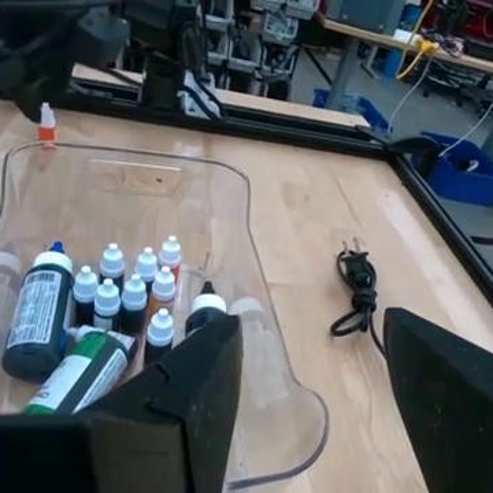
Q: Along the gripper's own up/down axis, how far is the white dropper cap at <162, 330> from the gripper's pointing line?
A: 9.9 cm down
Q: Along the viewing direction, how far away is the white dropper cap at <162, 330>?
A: 29.7 cm
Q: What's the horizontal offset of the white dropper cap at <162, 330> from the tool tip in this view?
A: 8.4 cm left
